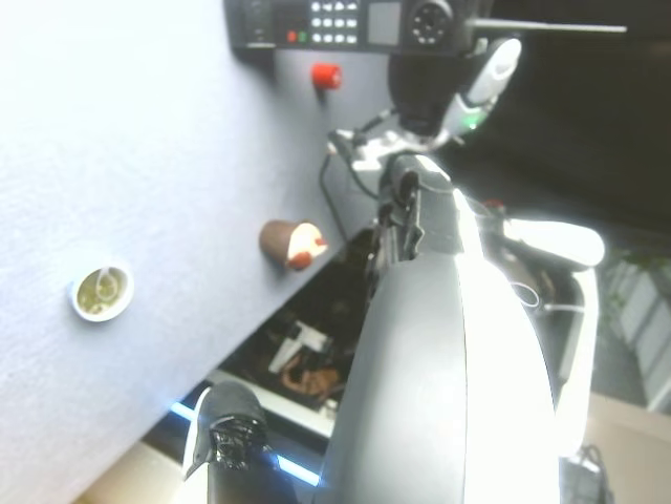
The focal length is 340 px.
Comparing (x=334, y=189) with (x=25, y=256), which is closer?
(x=25, y=256)

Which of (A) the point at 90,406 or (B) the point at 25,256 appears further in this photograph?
(A) the point at 90,406

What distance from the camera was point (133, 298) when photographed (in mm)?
278

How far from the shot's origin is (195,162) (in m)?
0.284

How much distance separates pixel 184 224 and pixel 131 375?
14.2cm

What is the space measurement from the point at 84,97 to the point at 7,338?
6.06 inches

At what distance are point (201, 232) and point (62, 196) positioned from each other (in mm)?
117

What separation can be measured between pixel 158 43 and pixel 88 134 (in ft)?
0.251

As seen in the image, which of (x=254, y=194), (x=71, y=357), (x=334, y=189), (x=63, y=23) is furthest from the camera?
(x=334, y=189)

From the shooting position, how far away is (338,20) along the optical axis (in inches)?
9.79

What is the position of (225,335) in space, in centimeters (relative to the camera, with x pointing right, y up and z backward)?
(-15.7, -7.9, -40.9)

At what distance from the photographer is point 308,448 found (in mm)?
554

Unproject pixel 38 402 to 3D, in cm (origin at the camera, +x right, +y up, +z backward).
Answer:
(-22.5, -9.4, -23.5)

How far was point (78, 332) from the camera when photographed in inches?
9.70

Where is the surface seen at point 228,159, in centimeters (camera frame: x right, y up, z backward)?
(-11.9, 10.0, -31.4)

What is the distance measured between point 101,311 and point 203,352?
0.510 feet

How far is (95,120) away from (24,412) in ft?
0.663

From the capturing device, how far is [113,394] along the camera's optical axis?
292 millimetres

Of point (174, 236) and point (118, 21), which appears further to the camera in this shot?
point (174, 236)

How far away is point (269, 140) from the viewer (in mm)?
355

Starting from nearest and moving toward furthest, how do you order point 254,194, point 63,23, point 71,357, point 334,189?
point 63,23, point 71,357, point 254,194, point 334,189

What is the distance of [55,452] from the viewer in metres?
0.259

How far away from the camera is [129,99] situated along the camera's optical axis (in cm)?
22.1
